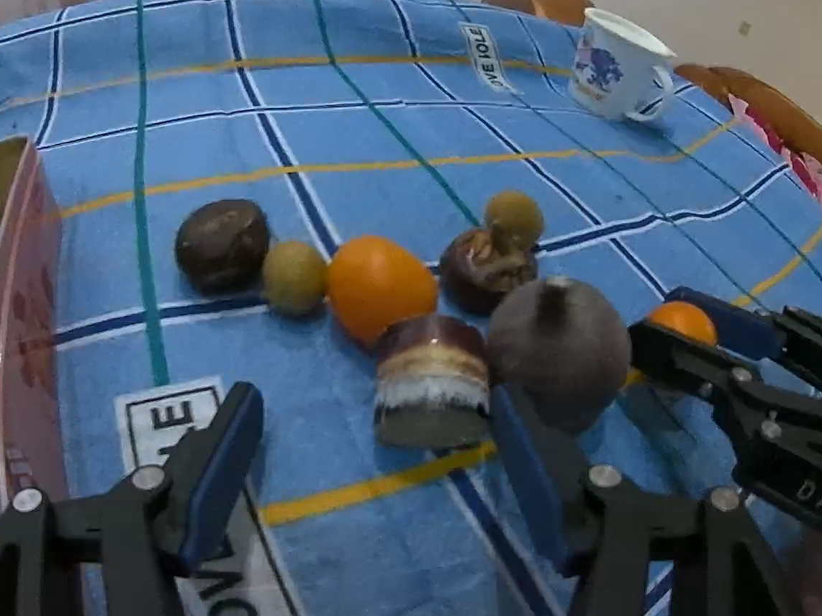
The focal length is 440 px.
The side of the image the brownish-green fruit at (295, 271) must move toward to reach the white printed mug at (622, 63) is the right.
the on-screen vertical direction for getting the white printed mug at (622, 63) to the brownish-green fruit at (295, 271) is down
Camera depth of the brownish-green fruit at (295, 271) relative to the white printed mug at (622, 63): closer.
